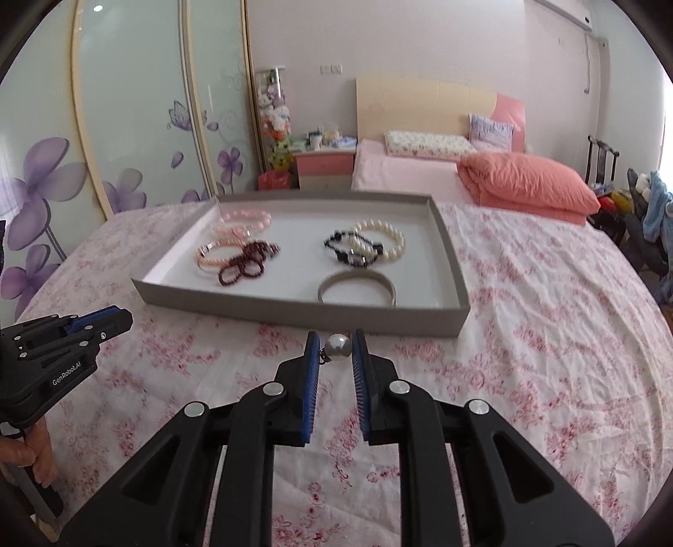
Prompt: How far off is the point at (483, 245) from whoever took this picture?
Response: roughly 11.4 in

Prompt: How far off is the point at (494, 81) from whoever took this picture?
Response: roughly 56.1 in

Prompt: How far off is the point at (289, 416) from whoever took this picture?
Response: roughly 2.7 in

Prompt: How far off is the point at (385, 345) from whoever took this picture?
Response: roughly 7.5 in

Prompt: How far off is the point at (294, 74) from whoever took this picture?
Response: roughly 65.7 in

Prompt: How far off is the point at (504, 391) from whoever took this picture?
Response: roughly 5.8 in

